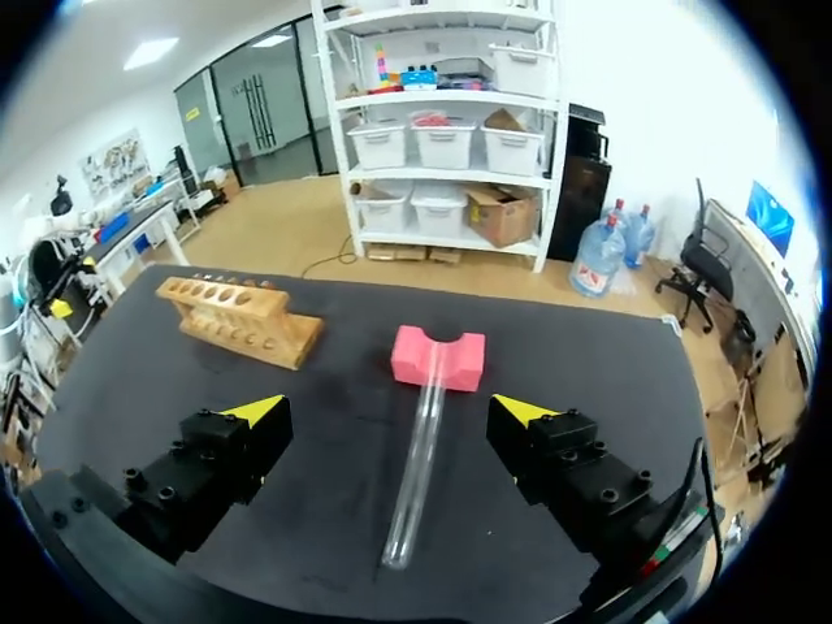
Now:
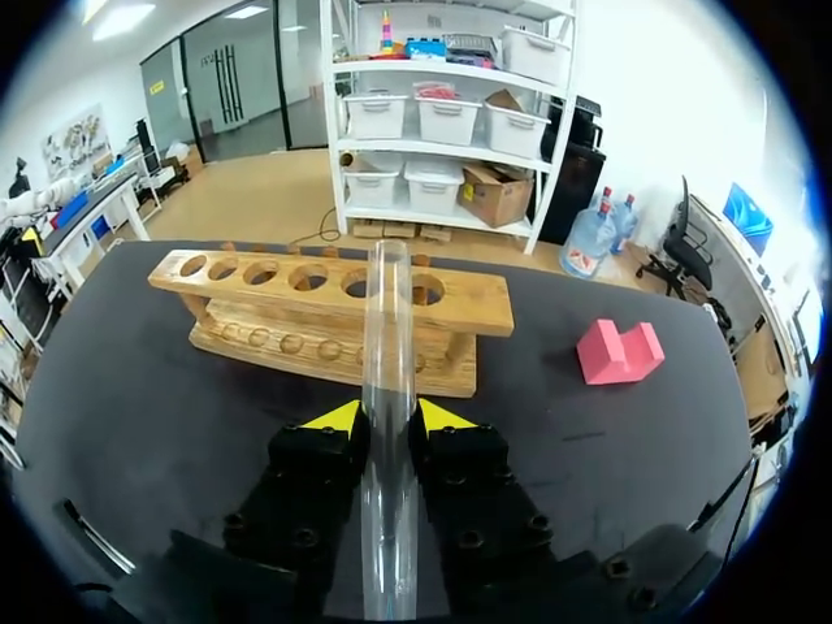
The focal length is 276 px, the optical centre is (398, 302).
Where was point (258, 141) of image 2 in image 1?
[291, 166]
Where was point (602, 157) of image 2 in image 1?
[608, 168]
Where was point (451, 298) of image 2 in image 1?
[252, 303]
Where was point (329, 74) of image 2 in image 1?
[333, 111]
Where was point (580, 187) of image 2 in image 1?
[589, 201]
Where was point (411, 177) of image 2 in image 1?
[416, 202]
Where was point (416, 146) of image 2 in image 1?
[417, 172]
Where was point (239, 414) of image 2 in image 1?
[194, 365]
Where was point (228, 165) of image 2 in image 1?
[263, 189]
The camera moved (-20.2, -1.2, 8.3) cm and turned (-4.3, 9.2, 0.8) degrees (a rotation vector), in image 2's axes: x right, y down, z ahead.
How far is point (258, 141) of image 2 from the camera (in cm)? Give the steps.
In image 1: (291, 166)
Lens distortion: too large to triangulate
Estimated depth ≈ 276.5 cm
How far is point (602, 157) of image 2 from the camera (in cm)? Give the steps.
In image 1: (608, 168)
Lens distortion: too large to triangulate
Estimated depth ≈ 108.4 cm
